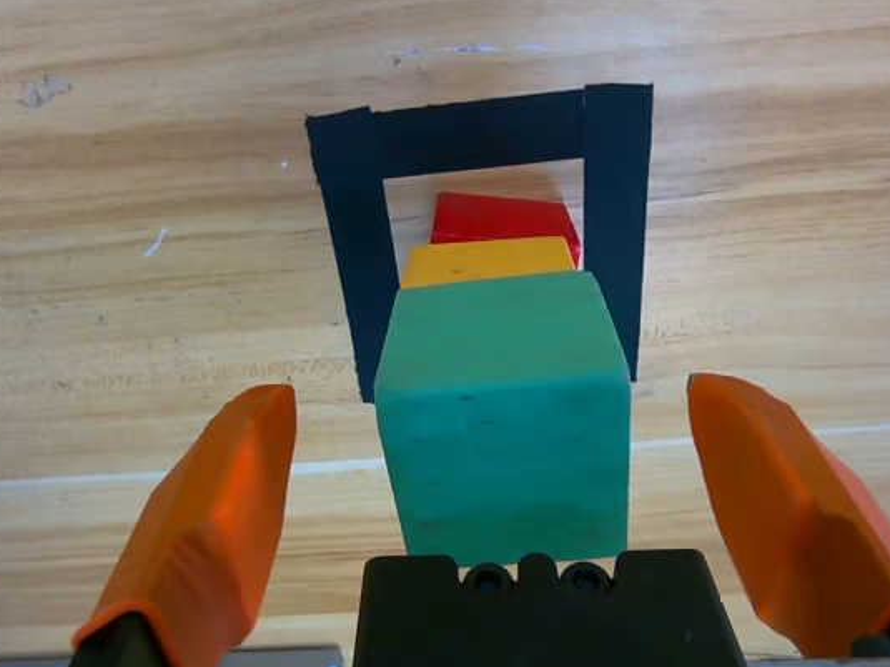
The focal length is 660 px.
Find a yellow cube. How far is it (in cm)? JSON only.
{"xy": [438, 263], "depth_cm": 15.5}
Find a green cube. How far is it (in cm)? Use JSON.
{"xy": [504, 388], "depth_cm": 10.8}
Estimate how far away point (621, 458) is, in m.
0.116
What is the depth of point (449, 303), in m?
0.125
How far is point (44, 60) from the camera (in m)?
0.188
